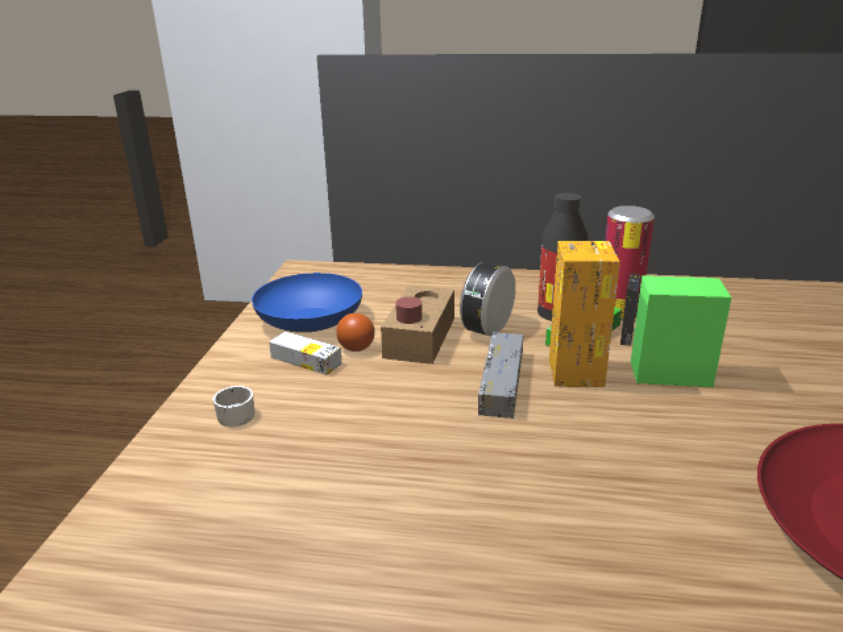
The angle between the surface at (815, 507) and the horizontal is 3 deg.
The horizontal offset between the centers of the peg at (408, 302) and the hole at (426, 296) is 61 mm.
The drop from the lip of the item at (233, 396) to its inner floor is 19 mm.
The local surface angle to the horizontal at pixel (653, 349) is 90 deg.
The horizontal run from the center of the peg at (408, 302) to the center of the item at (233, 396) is 215 mm.
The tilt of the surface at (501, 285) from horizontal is 89 deg.
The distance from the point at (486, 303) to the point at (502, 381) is 121 mm.
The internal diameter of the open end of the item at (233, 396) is 34 mm.
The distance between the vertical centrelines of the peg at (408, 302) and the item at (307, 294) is 149 mm.
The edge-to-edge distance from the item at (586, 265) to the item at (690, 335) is 34 mm.
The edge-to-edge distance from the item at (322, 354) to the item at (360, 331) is 14 mm.
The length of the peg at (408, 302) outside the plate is 20 mm.
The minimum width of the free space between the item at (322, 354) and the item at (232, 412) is 86 mm.
